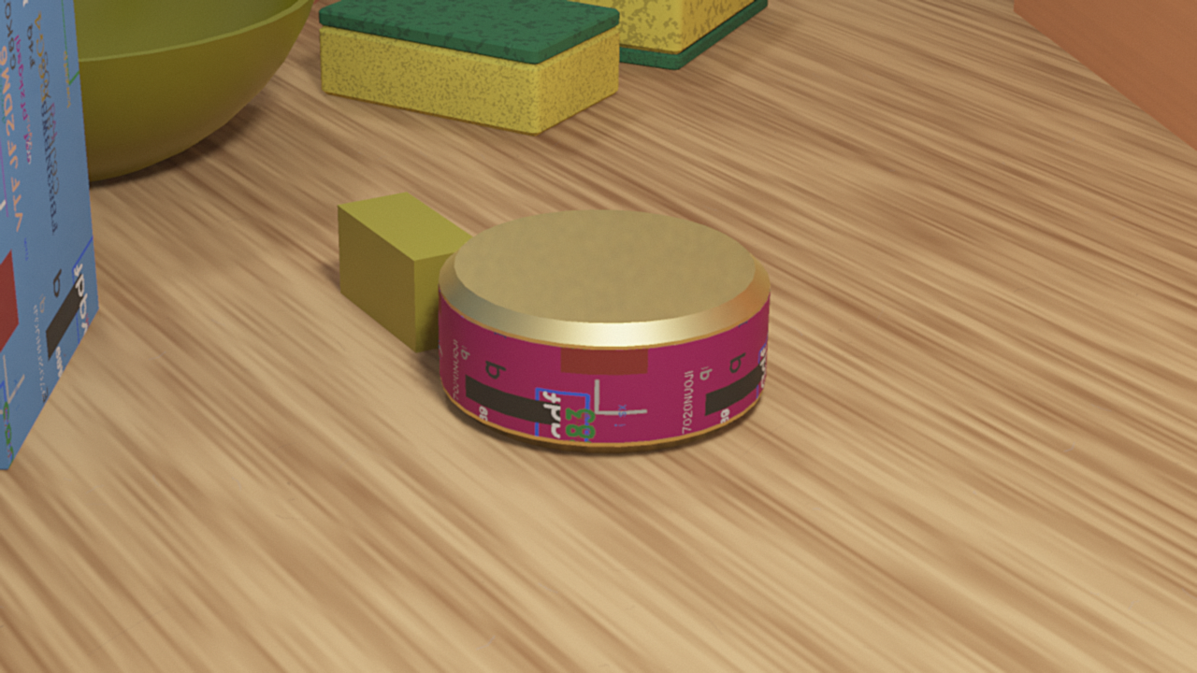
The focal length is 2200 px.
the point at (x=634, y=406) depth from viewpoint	53.2 centimetres
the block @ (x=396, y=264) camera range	59.2 centimetres
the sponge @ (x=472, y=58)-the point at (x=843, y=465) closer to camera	The point at (x=843, y=465)
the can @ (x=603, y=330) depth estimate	52.6 centimetres
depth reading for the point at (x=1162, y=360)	59.7 centimetres
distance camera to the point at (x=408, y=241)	59.5 centimetres
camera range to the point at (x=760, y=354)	55.6 centimetres
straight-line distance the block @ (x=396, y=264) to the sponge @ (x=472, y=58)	18.3 centimetres
